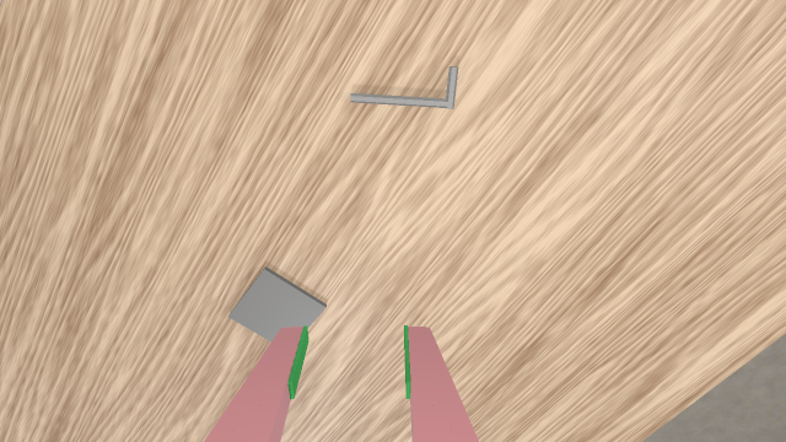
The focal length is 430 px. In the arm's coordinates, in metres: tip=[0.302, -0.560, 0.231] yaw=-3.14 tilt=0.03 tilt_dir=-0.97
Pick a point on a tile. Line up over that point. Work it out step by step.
Tile: at (275, 306)
Spot straight below the gripper: (386, 130)
Gap right in the picture ≈ -0.106 m
Gap up in the picture ≈ -0.166 m
Picture right, in the arm's axes = (cos(yaw), sin(yaw)) = (cos(-3.14), sin(-3.14)) = (-1.000, -0.002)
Picture up, in the arm's axes = (-sin(yaw), cos(yaw)) = (0.002, -1.000)
Move = gap right × picture right + gap up × picture up = -0.106 × (-1.000, -0.002) + (-0.166) × (0.002, -1.000) = (0.106, 0.166) m
New position = tip + move = (0.302, -0.560) + (0.106, 0.166) = (0.408, -0.394) m
Distance to move = √(0.106² + 0.166²) = 0.197 m
Lined up already (within 0.02 m)? 0.197 ≥ 0.02, so no
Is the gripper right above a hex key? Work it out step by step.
Hex key: at (414, 101)
Spot straight below the gripper: (386, 130)
Gap right in the picture ≈ 0.022 m
Gap up in the picture ≈ 0.024 m
Picture right, in the arm's axes = (cos(yaw), sin(yaw)) = (cos(-3.14), sin(-3.14)) = (-1.000, -0.002)
Picture up, in the arm's axes = (-sin(yaw), cos(yaw)) = (0.002, -1.000)
Move = gap right × picture right + gap up × picture up = 0.022 × (-1.000, -0.002) + 0.024 × (0.002, -1.000) = (-0.022, -0.024) m
New position = tip + move = (0.302, -0.560) + (-0.022, -0.024) = (0.280, -0.584) m
Distance to move = √((-0.022)² + (-0.024)²) = 0.033 m
Lined up (within 0.02 m)? 0.033 ≥ 0.02, so no
